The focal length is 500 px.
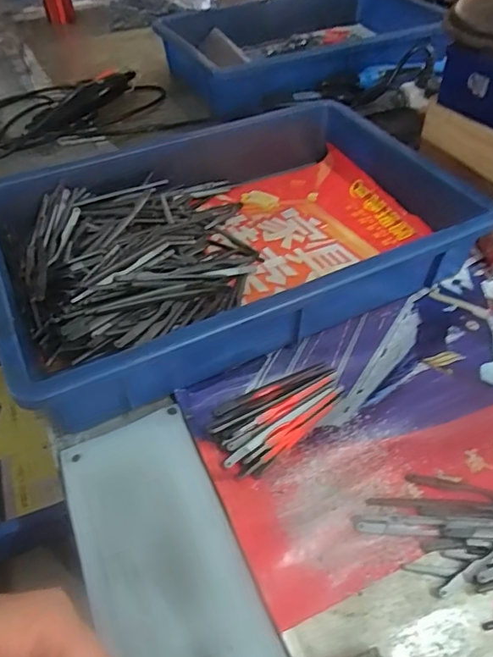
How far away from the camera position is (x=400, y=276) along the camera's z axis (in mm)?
438

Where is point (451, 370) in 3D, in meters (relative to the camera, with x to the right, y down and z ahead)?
(0.170, 0.035, 0.410)

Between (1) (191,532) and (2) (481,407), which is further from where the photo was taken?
(2) (481,407)

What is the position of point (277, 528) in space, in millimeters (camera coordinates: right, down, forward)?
(21, 133, 328)

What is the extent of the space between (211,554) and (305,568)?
0.198 feet

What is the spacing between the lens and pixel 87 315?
0.397 meters

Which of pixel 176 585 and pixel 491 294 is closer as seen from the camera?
pixel 176 585

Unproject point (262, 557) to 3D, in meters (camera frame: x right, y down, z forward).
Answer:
(0.010, 0.147, 0.315)

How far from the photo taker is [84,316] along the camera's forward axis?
397 mm

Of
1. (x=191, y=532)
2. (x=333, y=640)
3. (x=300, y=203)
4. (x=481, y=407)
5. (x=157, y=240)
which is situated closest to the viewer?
(x=333, y=640)

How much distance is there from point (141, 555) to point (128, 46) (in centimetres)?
101.3

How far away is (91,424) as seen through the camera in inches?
15.63

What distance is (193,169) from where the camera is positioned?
57.1 cm

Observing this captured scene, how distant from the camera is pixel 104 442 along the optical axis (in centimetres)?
37.2

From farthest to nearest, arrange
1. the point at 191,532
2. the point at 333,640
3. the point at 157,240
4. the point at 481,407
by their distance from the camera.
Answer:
1. the point at 157,240
2. the point at 481,407
3. the point at 191,532
4. the point at 333,640

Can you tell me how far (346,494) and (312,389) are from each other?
8.5cm

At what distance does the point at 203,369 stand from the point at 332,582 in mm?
188

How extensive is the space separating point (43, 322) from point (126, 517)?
175 millimetres

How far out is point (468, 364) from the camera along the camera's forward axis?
1.356 ft

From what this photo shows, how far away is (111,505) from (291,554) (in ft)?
0.409

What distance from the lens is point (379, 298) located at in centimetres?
45.6

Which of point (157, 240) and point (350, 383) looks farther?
point (157, 240)

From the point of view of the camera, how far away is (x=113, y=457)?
359mm
